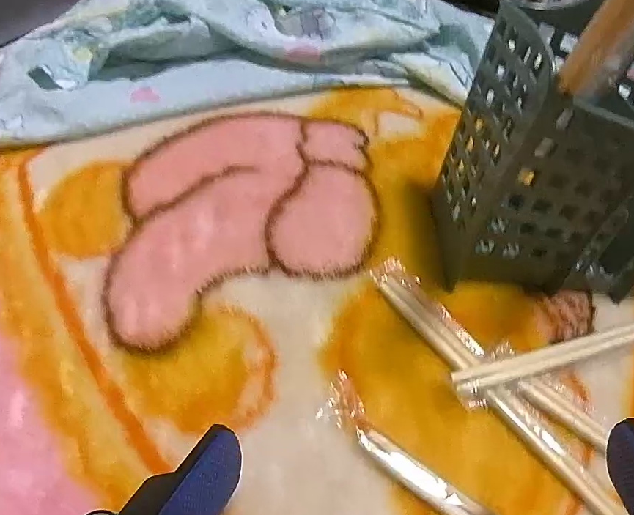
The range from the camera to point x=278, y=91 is 30 cm.
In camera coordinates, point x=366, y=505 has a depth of 14 cm.
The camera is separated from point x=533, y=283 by 21 cm.
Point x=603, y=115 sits 13 cm from the camera.
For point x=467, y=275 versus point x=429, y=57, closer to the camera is point x=467, y=275.
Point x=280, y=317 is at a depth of 19 cm.
